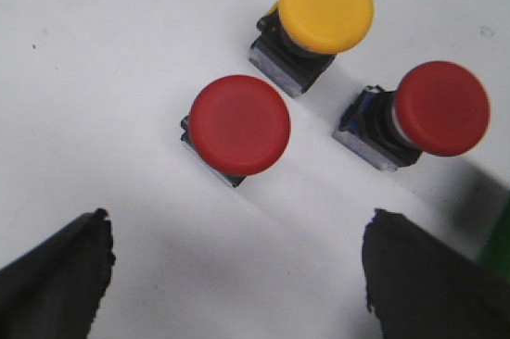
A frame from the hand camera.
Query: If the large round red button near (x=237, y=120) slid into the yellow button near (x=326, y=1), which way would the yellow button near (x=326, y=1) get knocked from the camera's view, left or right?
Result: Right
Query: Scanning the picture left to right like English text, which would you reach first, the large round red button near (x=237, y=120) or the yellow button near (x=326, y=1)?
Result: The large round red button
